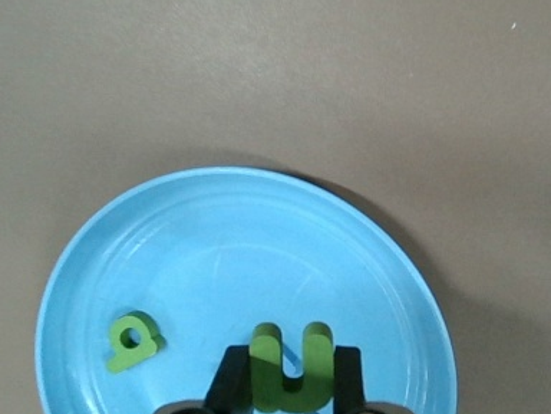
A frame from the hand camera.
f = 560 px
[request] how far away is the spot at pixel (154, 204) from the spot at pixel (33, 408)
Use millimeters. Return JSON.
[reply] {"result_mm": 144}
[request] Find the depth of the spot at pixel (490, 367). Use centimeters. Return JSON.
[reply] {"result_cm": 25}
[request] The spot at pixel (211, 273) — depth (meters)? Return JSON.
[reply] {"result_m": 0.27}
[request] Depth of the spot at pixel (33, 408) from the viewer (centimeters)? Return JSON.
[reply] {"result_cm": 32}
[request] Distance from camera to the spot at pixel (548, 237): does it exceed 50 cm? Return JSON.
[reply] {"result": false}
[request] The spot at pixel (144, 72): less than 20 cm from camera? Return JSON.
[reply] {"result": false}
